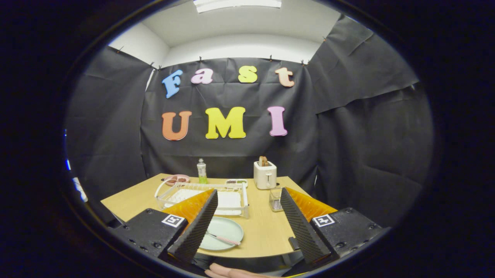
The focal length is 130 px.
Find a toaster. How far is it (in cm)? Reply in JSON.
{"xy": [265, 175], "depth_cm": 72.0}
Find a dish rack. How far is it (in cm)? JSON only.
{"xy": [228, 200], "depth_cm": 55.5}
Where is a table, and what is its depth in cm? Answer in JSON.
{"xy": [263, 231], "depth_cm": 31.1}
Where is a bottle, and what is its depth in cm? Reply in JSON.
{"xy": [201, 171], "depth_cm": 77.4}
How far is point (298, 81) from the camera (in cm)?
108.0
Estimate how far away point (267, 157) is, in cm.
106.3
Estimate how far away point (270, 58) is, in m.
1.054
